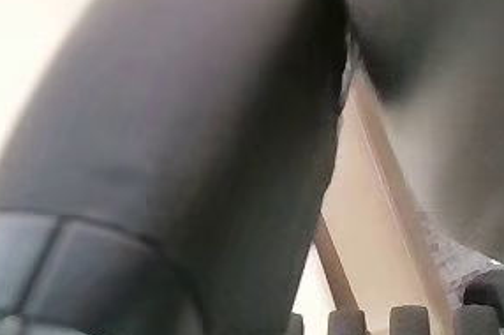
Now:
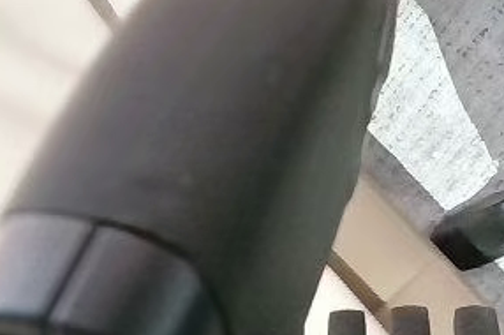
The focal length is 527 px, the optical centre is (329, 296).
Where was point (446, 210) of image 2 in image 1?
[491, 266]
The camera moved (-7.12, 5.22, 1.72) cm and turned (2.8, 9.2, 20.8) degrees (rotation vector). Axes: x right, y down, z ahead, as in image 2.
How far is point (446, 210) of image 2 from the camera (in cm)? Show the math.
In image 1: (491, 266)
Lens distortion: small
Corrected for the turn = (491, 266) rotated by (-2.8, -9.2, -20.8) degrees = (388, 253)
Parallax in x = 388 - 446 = -58 px
Pixels from centre = 388 - 329 = 59 px
Depth = (focal length * move right - pixels from centre * move ahead) / parallax = (527 * (-7.12) - 59 * 1.72) / (-58) = (-3752.24 - 101.48) / (-58) = -3853.72 / (-58) = 66.4 cm
